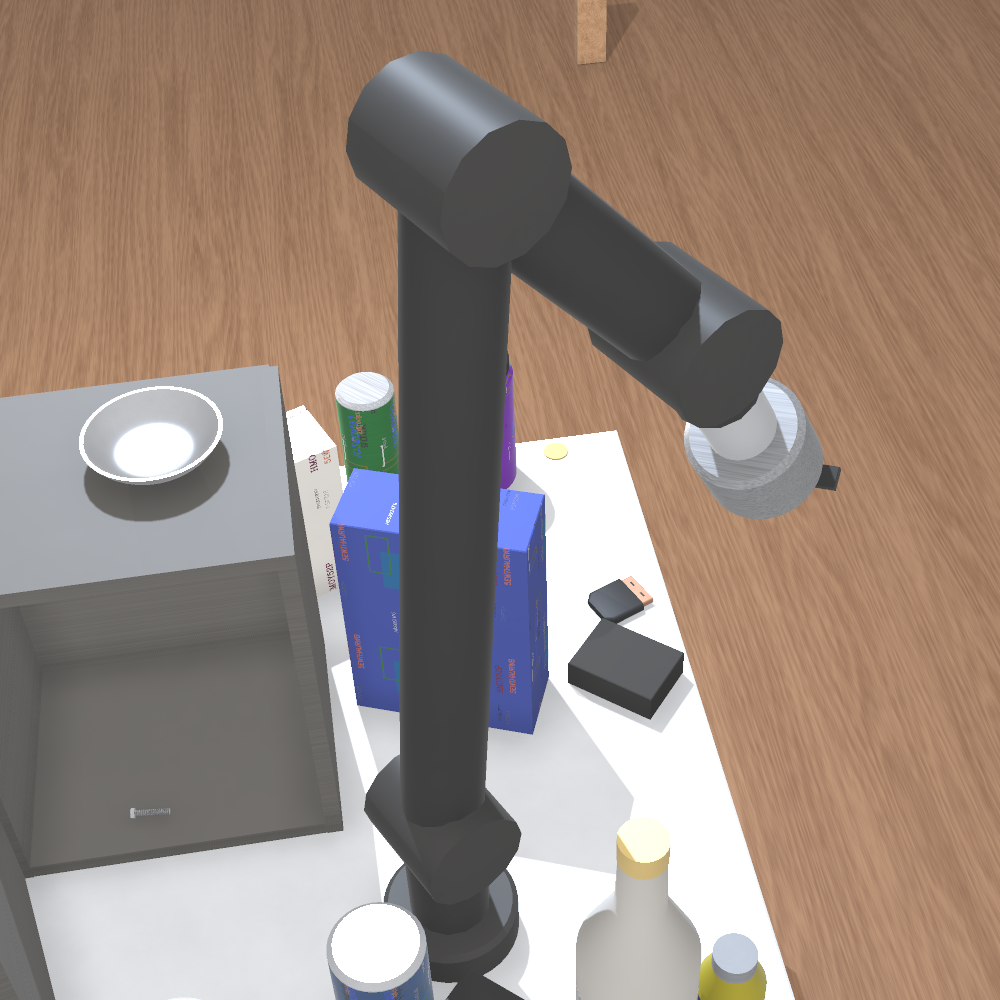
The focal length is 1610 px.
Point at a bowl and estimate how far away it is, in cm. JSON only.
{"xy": [151, 435], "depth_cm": 113.3}
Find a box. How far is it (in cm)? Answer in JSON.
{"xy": [626, 668], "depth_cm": 133.8}
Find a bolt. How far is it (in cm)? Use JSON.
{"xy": [148, 812], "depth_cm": 126.2}
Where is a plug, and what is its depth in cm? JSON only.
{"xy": [619, 600], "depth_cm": 141.7}
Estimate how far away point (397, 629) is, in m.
1.271
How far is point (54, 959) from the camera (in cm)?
119.2
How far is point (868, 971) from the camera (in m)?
1.925
